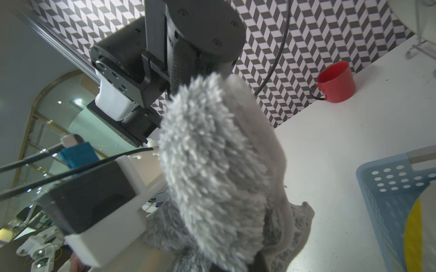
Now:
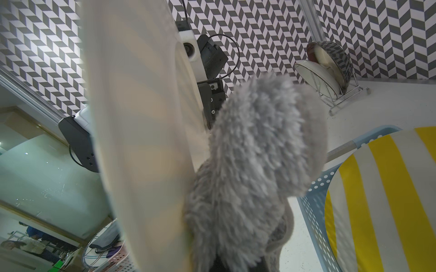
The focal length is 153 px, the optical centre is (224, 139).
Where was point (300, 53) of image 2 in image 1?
out of view
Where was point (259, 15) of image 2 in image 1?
out of view
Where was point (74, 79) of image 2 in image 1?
hidden
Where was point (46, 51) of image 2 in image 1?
[81, 7]
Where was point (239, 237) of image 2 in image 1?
moved
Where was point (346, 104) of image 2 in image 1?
out of view
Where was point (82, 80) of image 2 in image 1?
hidden
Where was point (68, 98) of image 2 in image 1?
hidden
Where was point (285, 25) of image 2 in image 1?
out of view
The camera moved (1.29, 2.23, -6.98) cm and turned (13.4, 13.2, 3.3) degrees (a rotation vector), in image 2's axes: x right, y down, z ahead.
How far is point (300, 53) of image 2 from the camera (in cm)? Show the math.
In image 1: out of view, so can't triangulate
Estimated depth ~ 64.0 cm
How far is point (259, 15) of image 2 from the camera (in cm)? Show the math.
In image 1: out of view, so can't triangulate
Estimated depth ~ 56.6 cm
